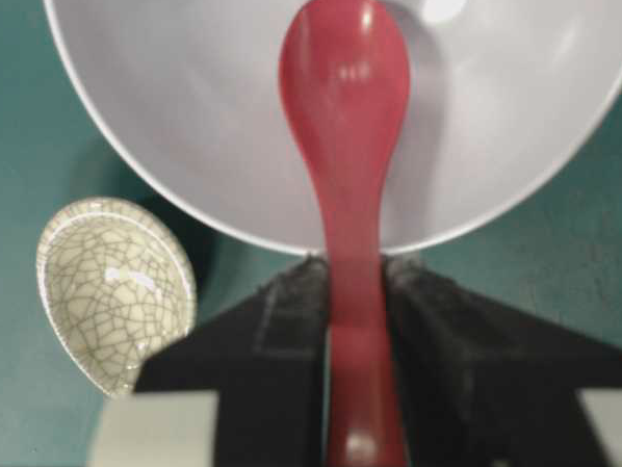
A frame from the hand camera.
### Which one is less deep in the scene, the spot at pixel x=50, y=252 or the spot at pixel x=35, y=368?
the spot at pixel x=50, y=252

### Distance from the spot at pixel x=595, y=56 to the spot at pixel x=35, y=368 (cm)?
approximately 26.0 centimetres

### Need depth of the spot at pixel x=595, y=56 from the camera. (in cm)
approximately 17.1 centimetres

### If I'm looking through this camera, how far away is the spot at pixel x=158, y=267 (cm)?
approximately 26.7 centimetres

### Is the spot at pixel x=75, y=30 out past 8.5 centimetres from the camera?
yes

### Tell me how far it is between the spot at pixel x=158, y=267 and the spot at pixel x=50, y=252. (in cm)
approximately 4.1 centimetres

